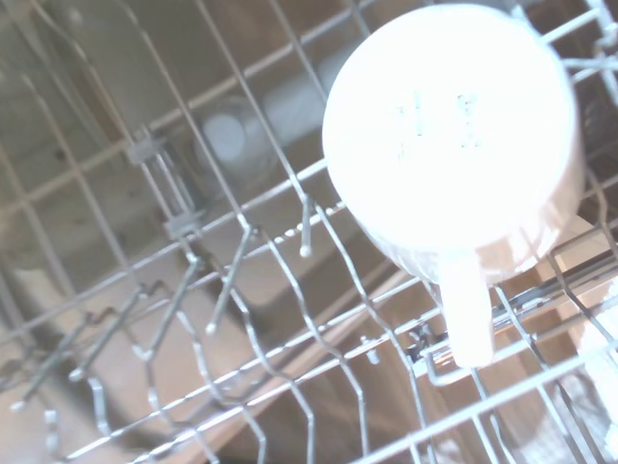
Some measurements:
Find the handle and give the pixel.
(467, 318)
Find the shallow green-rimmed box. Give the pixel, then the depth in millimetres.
I don't see a shallow green-rimmed box.
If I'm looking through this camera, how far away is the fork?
I can't find the fork in this picture.
